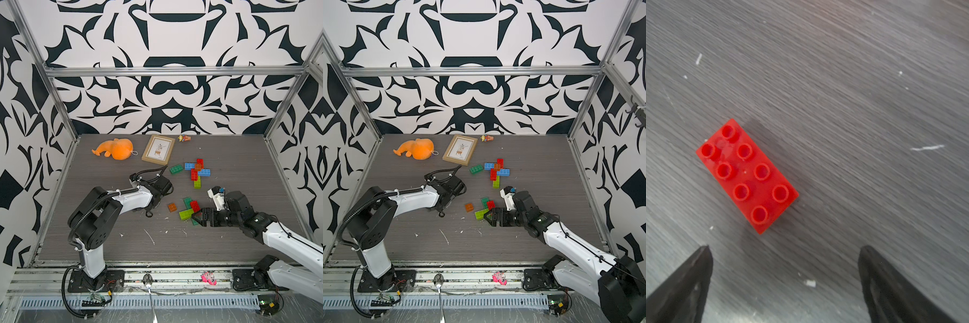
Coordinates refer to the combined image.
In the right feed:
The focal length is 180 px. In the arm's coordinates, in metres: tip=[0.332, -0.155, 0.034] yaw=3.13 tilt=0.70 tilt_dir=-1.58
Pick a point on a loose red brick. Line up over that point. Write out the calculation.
Loose red brick: pixel (747, 175)
Going straight down, the gripper lands at: (782, 247)
Gap right in the picture ≈ -0.020 m
Gap up in the picture ≈ 0.041 m
Picture right, in the arm's axes = (cos(yaw), sin(yaw)) = (cos(3.13), sin(3.13)) = (-1.000, 0.012)
Picture up, in the arm's axes = (-sin(yaw), cos(yaw)) = (-0.012, -1.000)
Move = gap right * picture right + gap up * picture up = -0.020 * (-1.000, 0.012) + 0.041 * (-0.012, -1.000) = (0.020, -0.041) m
Target = tip + move = (0.332, -0.155) + (0.020, -0.041) = (0.352, -0.196) m
Length of the move = sqrt(0.020^2 + (-0.041)^2) = 0.046 m
Already lined up (within 0.02 m)? 0.046 >= 0.02, so no
